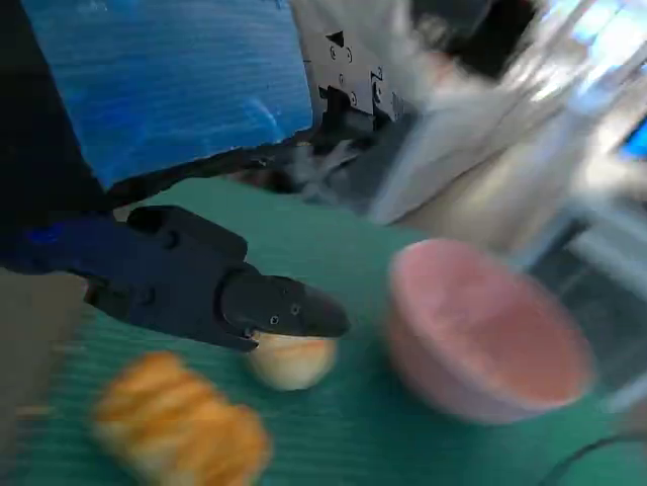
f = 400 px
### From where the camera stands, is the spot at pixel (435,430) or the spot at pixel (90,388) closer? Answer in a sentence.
Between the spot at pixel (435,430) and the spot at pixel (90,388), the lens is nearest to the spot at pixel (90,388).

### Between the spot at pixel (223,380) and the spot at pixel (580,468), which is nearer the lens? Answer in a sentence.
Between the spot at pixel (580,468) and the spot at pixel (223,380), the one closer to the camera is the spot at pixel (223,380).

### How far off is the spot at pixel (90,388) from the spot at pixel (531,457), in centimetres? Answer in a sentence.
The segment joining the spot at pixel (531,457) and the spot at pixel (90,388) has a length of 40.1 centimeters.

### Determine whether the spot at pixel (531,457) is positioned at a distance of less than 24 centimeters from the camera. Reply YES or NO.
NO

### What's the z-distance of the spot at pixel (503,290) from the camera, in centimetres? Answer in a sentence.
The photo places the spot at pixel (503,290) at a depth of 44.2 centimeters.

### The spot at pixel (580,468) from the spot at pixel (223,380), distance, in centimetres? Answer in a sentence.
In the real scene, the spot at pixel (580,468) and the spot at pixel (223,380) are separated by 37.0 centimeters, point to point.

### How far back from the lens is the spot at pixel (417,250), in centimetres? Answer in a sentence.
The distance from the camera to the spot at pixel (417,250) is 42.1 centimeters.

